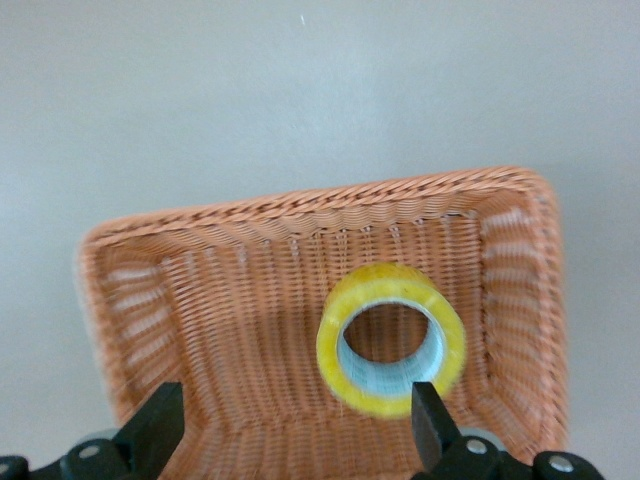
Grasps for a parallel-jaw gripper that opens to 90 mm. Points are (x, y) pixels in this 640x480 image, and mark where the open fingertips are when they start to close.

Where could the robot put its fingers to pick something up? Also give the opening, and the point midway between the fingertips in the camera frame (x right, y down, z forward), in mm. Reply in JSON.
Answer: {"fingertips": [[416, 325], [465, 310]], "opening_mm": 42, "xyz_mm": [96, 60, 315]}

